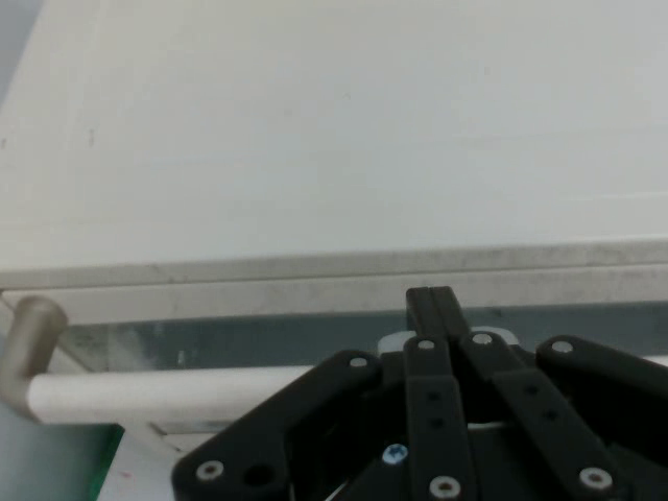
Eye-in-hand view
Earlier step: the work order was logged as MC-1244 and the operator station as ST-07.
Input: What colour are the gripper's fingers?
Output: The gripper's fingers are black.
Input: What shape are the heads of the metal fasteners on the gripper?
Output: Round
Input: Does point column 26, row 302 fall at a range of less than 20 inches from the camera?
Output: Yes.
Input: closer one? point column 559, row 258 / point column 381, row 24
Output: That would be point column 559, row 258.
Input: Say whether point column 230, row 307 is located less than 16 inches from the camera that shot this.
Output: Yes.
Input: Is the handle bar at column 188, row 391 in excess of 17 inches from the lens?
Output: No.
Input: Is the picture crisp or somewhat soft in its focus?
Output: The picture is somewhat soft and slightly blurry.
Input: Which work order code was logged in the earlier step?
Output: MC-1244
